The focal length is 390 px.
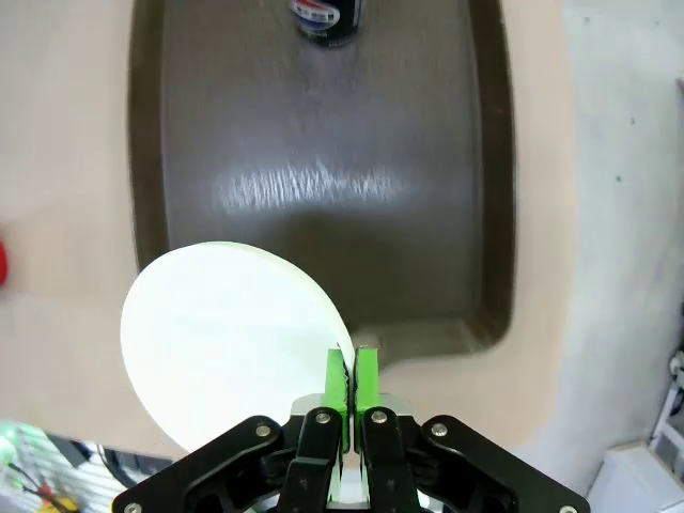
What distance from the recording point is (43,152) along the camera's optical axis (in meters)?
0.276

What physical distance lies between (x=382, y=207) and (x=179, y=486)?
0.239m

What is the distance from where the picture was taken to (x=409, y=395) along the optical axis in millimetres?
324

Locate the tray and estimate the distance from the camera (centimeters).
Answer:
[322, 204], 28.4 centimeters

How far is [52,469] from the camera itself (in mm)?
537

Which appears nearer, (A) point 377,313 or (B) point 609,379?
(A) point 377,313

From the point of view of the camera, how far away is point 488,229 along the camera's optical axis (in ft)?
0.935

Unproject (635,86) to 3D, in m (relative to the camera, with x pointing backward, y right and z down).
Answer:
(-0.951, 0.974, -0.605)

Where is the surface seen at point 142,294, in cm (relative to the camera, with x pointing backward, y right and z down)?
(-15.1, -8.8, 1.3)

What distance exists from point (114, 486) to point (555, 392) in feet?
2.357

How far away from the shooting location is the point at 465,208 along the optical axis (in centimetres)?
28.4

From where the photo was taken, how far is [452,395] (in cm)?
32.4

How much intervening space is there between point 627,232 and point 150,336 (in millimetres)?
1508

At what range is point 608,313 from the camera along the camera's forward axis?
123.2 cm

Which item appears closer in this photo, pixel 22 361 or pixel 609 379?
pixel 22 361

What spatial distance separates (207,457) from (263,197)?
0.731ft

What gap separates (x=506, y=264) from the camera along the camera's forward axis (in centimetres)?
27.7

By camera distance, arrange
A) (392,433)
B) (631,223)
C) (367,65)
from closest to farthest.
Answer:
(392,433) → (367,65) → (631,223)
